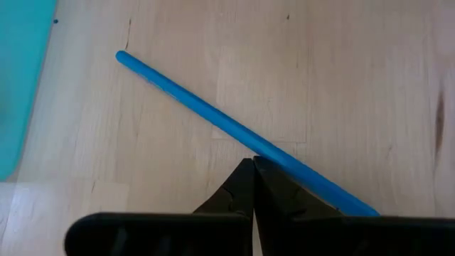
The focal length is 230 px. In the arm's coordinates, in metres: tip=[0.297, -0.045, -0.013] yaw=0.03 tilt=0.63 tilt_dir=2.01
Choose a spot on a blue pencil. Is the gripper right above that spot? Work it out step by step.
Blue pencil: pixel (206, 113)
Where the gripper would land: (250, 170)
Offset right in the image ≈ -0.020 m
Offset up in the image ≈ 0.027 m
Image right, in the arm's axes = (cos(yaw), sin(yaw)) = (cos(0.03), sin(0.03)) = (1.000, 0.030)
Image up, in the arm's axes = (-sin(yaw), cos(yaw)) = (-0.030, 1.000)
Move = offset right * image right + offset up * image up = -0.020 * (1.000, 0.030) + 0.027 * (-0.030, 1.000) = (-0.021, 0.026) m
Goal = tip + move = (0.297, -0.045) + (-0.021, 0.026) = (0.276, -0.019) m
Distance to move = sqrt((-0.021)^2 + 0.026^2) = 0.033 m
Lined up (within 0.02 m)? 0.033 >= 0.02, so no
